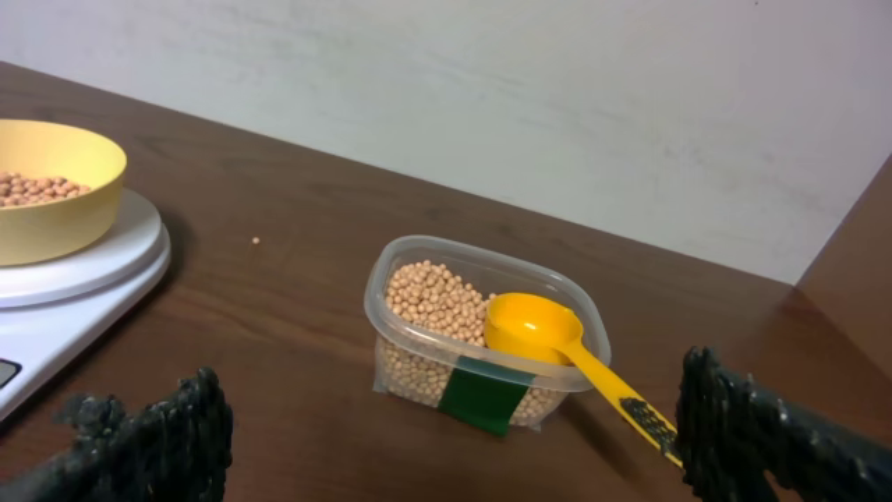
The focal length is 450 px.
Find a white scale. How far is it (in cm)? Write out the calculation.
Position in the image: (66, 294)
Endpoints: (35, 265), (97, 337)
Apparent span = sqrt((97 - 35)**2 + (337 - 265)**2) = 95 px
Real span ~ 5.4 cm
Depth = focal length * real span / apparent span = 450 * 5.4 / 95 = 25.6 cm
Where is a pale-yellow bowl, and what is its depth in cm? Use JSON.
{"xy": [48, 151], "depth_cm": 31.1}
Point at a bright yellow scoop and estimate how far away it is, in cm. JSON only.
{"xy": [534, 328], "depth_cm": 29.7}
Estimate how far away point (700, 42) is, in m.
0.514
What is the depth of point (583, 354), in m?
0.267
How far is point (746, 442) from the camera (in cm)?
7.5
